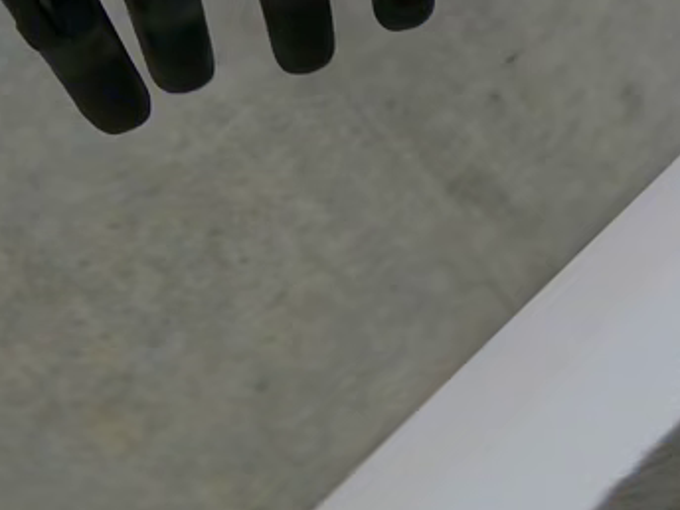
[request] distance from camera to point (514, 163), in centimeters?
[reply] 66.9 cm
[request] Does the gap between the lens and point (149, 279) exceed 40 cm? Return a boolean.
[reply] True
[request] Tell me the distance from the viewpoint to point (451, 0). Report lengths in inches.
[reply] 26.3 in
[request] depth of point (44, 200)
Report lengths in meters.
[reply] 0.577 m
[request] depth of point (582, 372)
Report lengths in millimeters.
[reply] 472 mm
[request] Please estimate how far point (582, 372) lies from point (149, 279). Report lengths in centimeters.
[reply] 31.8 cm
